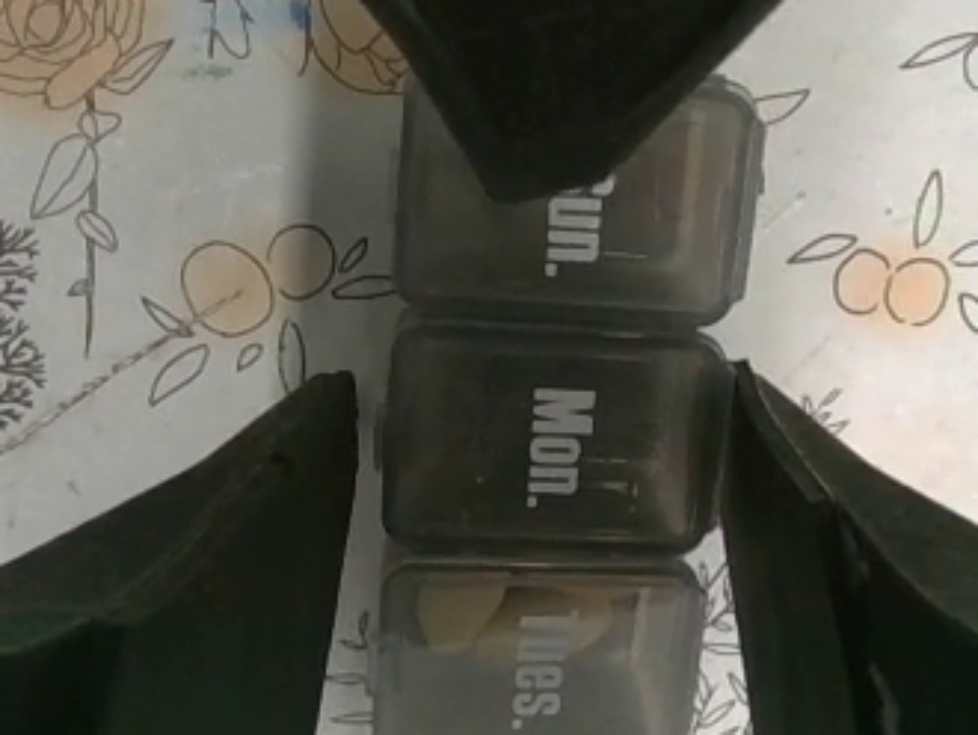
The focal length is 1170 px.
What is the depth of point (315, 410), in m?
0.129
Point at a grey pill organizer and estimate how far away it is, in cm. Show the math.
Pixel: (555, 413)
Edges: (384, 502), (709, 525)
Span in pixels = sqrt((709 - 384)^2 + (525 - 502)^2) = 326 px
Real span ≈ 3.8 cm
Depth = focal length * real span / span in pixels = 1170 * 3.8 / 326 = 13.6 cm
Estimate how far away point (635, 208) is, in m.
0.127
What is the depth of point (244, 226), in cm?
14.7
